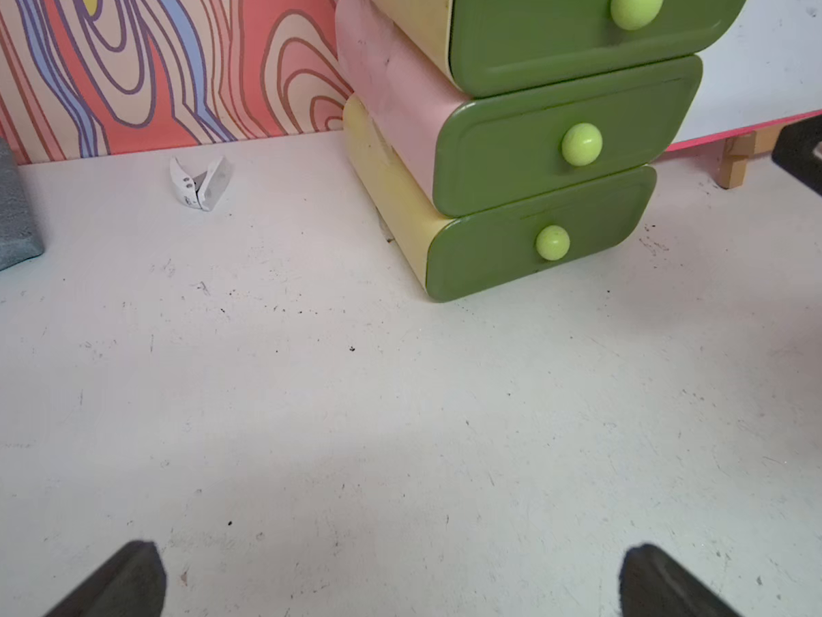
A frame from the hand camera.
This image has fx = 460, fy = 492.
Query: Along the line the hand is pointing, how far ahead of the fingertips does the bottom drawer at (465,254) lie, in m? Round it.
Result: 0.24 metres.
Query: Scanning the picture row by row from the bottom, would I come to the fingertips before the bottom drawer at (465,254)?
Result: Yes.
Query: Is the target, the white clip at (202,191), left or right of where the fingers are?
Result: Left.
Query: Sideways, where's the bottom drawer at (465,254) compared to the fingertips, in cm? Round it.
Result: Right by 4 centimetres.
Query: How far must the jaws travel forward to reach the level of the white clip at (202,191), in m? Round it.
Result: 0.35 metres.
